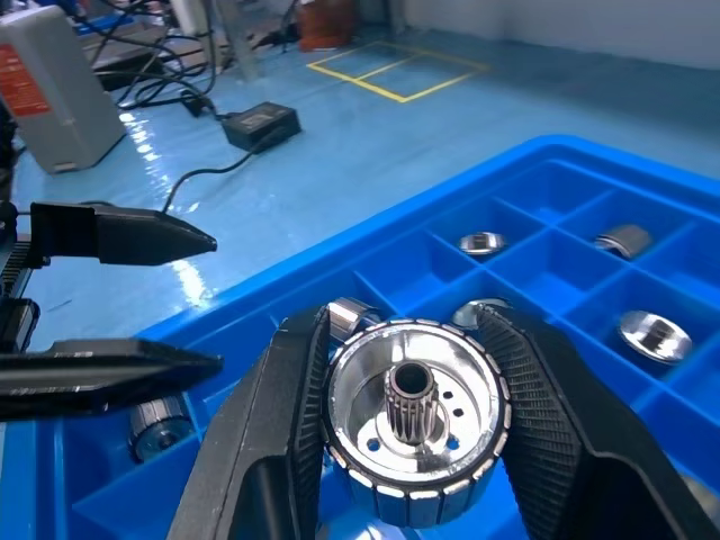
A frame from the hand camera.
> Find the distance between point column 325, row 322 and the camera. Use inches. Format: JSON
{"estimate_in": 3.8}
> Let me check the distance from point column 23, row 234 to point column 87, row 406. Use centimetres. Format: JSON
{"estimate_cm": 9.8}
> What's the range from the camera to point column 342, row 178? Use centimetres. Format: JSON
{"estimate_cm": 45.5}
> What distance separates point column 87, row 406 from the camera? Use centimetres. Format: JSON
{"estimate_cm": 13.0}
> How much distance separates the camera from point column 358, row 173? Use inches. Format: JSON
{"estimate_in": 17.9}
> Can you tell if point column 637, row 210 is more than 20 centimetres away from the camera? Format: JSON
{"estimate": true}
